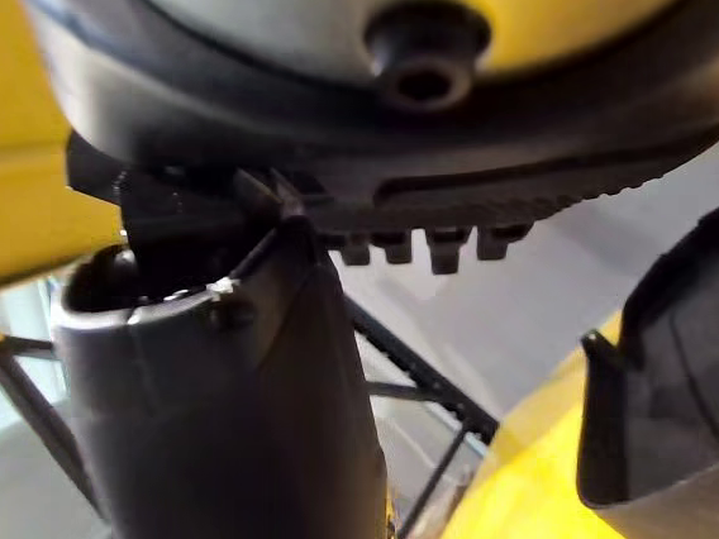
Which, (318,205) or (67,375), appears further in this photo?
(318,205)

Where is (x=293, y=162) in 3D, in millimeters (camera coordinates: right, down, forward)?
(-11, -18, 68)

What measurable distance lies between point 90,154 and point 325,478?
82mm

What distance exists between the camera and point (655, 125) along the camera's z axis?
5.7cm

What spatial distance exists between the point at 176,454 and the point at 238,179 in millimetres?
48

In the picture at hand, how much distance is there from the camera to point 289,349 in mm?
66

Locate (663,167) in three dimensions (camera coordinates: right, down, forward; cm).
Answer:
(5.5, -1.8, 6.6)

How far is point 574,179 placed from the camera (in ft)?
0.230

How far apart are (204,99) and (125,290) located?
0.126 feet

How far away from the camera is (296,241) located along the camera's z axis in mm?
78

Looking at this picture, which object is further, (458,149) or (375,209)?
(375,209)

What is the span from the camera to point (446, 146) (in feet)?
0.200

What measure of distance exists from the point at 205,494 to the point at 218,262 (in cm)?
4.0

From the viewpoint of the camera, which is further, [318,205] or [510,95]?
[318,205]

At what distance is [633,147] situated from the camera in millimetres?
61

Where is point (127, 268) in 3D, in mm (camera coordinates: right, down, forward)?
(-44, 0, 75)

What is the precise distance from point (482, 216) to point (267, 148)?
0.163ft

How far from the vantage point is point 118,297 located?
72 millimetres

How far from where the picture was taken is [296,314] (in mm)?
71

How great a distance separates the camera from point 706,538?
0.114 m
